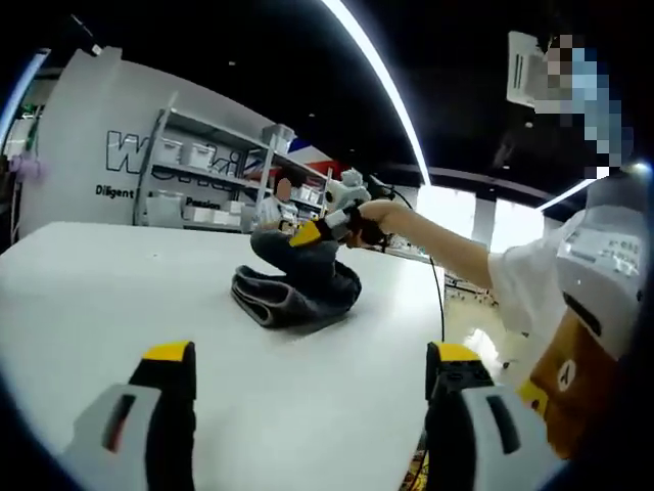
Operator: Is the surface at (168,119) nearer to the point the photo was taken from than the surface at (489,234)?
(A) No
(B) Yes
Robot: (B) Yes
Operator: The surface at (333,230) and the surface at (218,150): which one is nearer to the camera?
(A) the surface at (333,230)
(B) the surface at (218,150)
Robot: (A) the surface at (333,230)
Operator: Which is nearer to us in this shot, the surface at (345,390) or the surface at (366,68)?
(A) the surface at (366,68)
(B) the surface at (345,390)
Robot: (B) the surface at (345,390)
